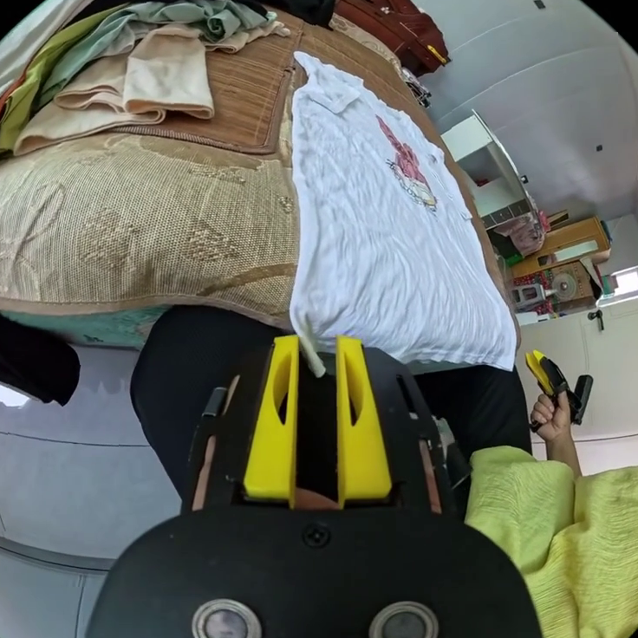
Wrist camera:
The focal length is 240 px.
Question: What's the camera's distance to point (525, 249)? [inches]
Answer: 142.4 inches

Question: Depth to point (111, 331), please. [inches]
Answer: 11.1 inches

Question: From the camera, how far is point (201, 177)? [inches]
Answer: 6.8 inches

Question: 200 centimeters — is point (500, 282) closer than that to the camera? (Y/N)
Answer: Y

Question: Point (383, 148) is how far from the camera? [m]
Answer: 0.504 meters

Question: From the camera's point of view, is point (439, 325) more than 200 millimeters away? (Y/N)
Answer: Y

